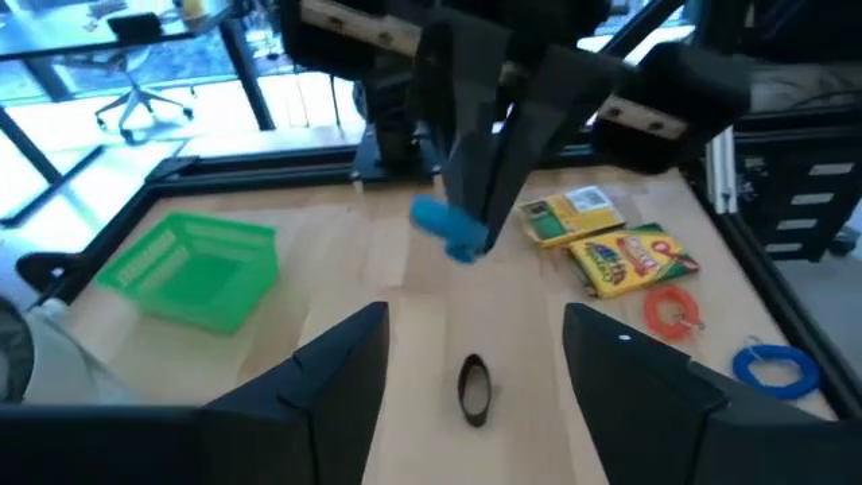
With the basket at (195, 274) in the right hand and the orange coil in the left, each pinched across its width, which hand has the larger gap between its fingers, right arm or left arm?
Right arm.
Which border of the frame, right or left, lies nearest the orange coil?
Right.
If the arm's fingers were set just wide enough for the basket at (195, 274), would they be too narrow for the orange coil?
No.
